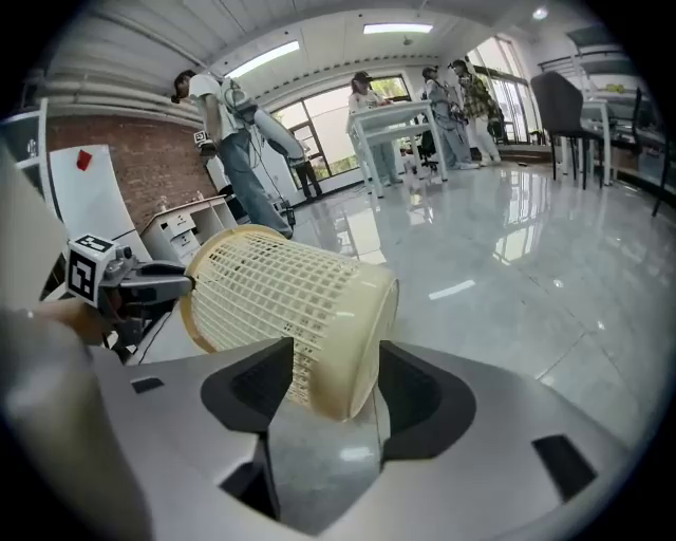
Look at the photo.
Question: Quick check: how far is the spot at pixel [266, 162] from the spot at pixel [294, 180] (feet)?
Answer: approx 2.7 feet

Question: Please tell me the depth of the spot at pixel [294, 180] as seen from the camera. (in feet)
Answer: It's about 11.9 feet away.

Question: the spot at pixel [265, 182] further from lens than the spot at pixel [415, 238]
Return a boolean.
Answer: true

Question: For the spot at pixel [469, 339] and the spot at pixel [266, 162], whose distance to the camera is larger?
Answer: My answer is the spot at pixel [266, 162].

